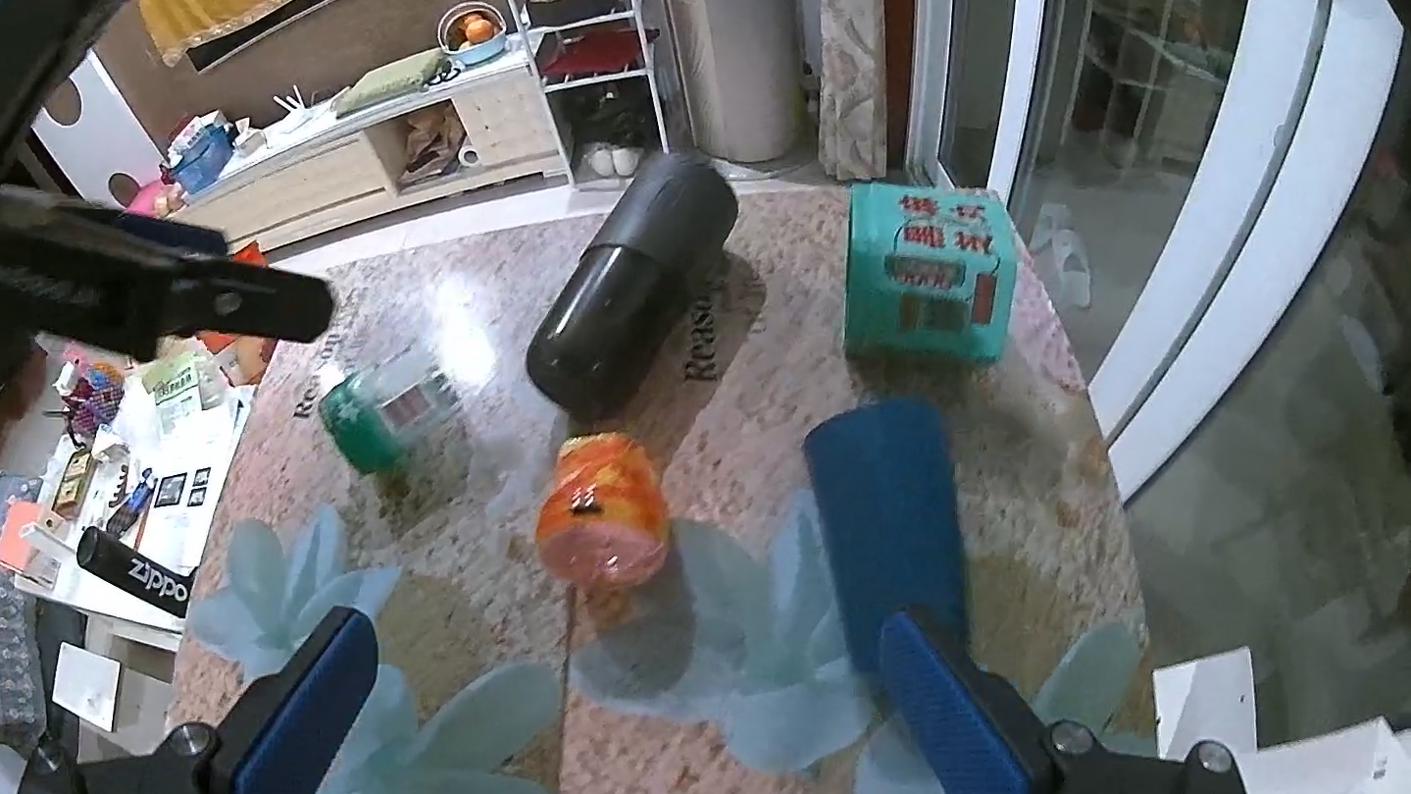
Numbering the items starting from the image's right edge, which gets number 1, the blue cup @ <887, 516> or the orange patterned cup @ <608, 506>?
The blue cup
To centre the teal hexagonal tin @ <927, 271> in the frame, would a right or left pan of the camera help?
Right
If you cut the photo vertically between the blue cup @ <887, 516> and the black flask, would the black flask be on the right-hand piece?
No
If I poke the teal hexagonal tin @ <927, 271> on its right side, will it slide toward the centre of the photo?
Yes
